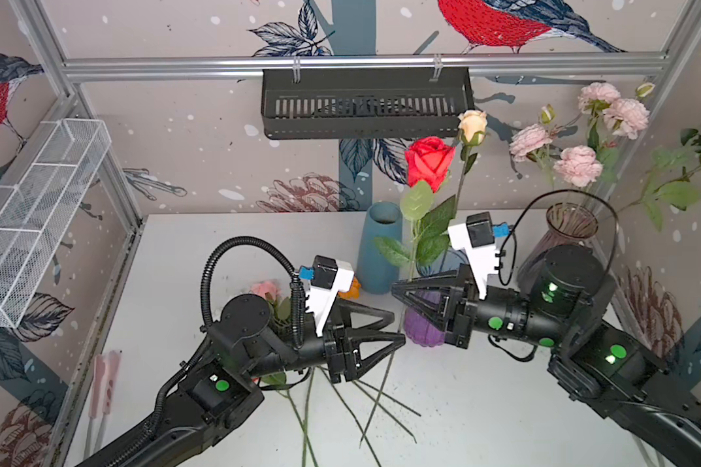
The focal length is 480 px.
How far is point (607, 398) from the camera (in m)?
0.483
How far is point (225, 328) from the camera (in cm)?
52.4
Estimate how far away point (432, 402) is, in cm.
91.6
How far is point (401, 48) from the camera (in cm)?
97.5
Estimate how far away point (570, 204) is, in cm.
96.6
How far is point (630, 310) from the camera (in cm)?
110.7
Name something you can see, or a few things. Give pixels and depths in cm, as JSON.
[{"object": "red artificial rose", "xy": [668, 183], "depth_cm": 81.4}, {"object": "black hanging basket shelf", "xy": [345, 100], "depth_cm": 110.3}]
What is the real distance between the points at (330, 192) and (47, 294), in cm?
68.3
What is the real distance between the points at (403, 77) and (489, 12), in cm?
20.0
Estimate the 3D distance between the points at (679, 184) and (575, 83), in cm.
33.8
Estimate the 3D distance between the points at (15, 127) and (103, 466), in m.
0.691
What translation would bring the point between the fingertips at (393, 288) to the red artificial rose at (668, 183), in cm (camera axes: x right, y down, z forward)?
49.8, -16.6, 21.7
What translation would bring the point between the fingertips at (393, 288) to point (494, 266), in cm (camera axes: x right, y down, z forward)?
11.1, -2.9, -4.9
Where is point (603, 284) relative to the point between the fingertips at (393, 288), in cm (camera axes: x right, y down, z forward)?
18.9, -1.3, -13.3
